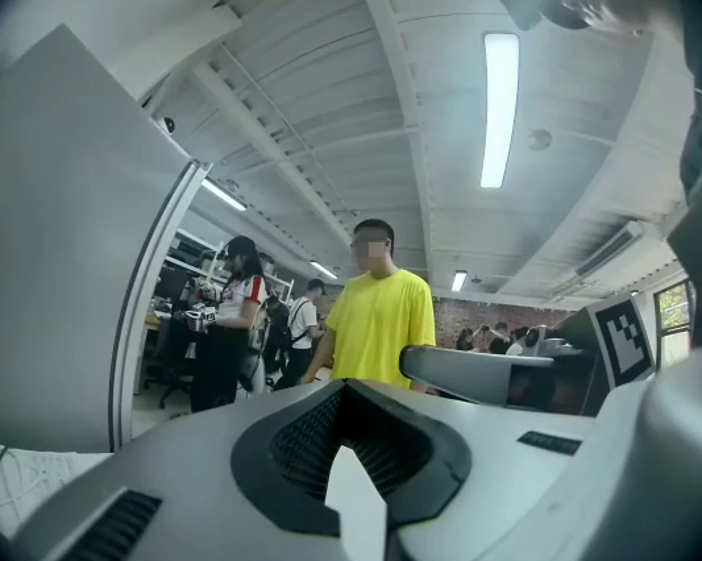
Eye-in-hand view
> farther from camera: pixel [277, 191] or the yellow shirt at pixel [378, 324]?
Pixel [277, 191].
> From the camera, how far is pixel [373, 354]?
0.86 meters.
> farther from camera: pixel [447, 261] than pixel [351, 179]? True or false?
True.
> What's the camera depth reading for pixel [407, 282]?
0.93 meters.
